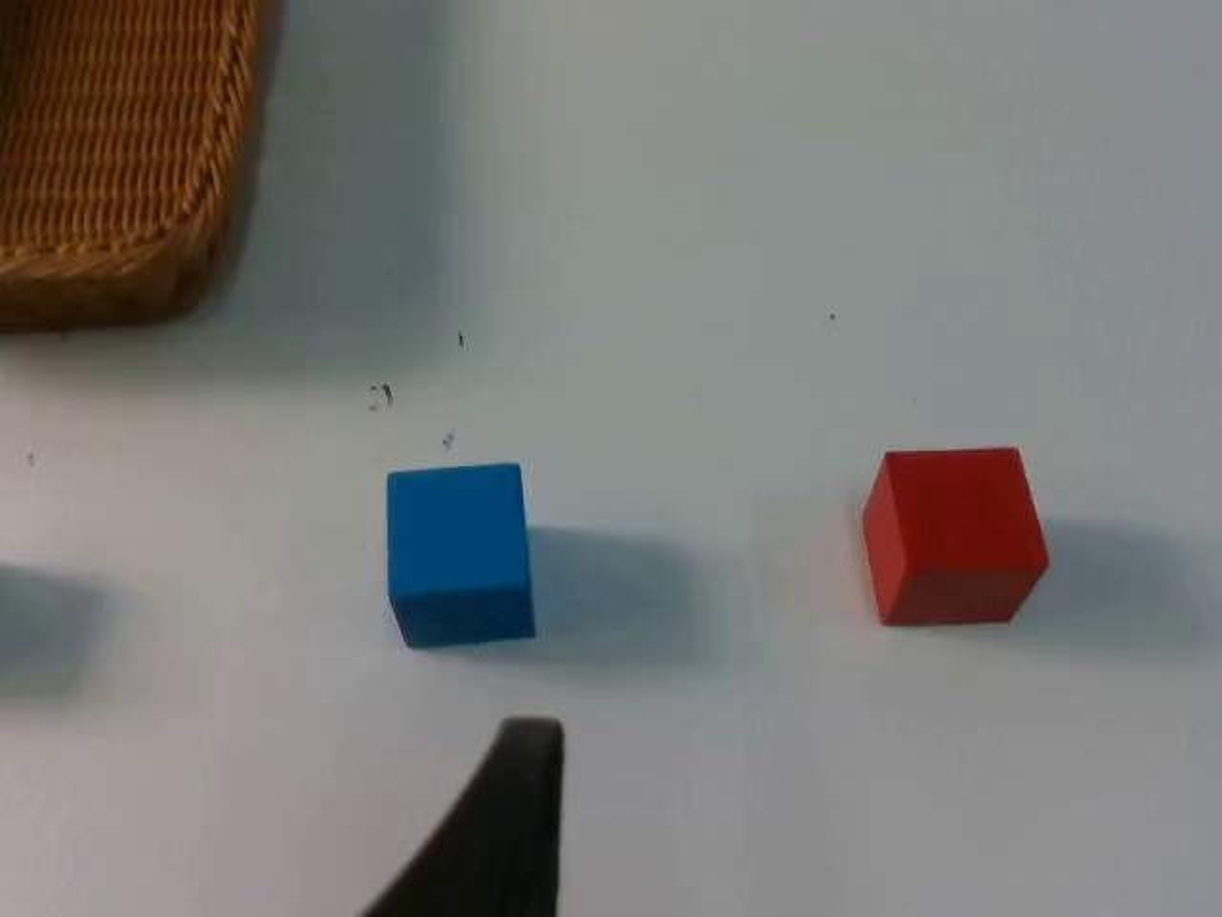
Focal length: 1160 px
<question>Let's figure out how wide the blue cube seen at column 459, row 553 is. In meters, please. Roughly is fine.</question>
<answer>0.05 m</answer>
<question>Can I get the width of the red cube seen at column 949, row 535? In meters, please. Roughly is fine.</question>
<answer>0.07 m</answer>
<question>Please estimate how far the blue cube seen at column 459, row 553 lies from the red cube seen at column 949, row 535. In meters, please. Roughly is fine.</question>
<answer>0.17 m</answer>
